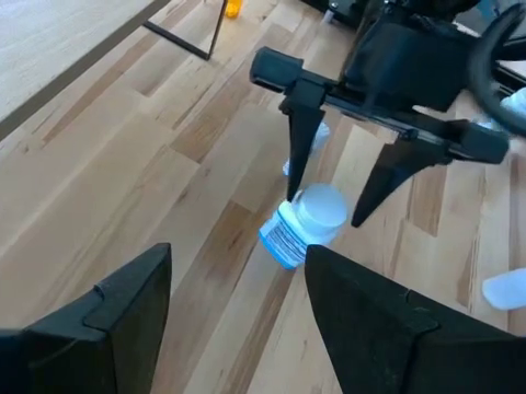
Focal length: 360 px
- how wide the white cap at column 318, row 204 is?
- approx. 1.6in
